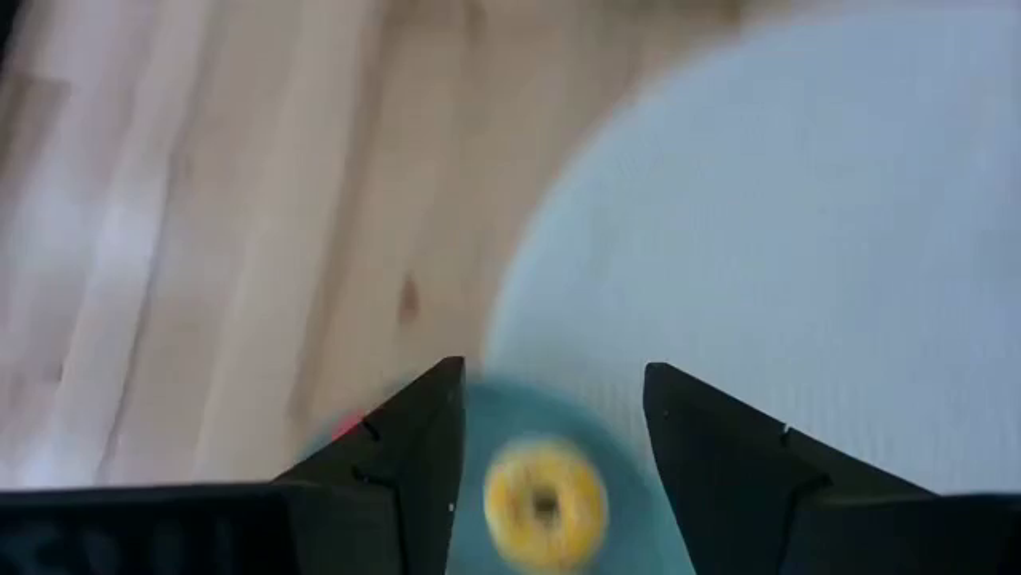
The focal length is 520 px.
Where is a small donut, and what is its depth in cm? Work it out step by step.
Location: (544, 497)
Endpoints: (484, 507), (607, 507)
Size in pixels = 607 - 484 = 123 px
Real size ~ 4.9 cm
Distance from the camera = focal length * real size / size in pixels = 520 * 4.9 / 123 = 20.7 cm
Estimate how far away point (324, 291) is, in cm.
25.6
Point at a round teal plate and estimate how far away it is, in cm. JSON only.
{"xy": [512, 412], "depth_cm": 22.7}
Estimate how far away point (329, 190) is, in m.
0.263
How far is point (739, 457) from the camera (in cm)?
7.2
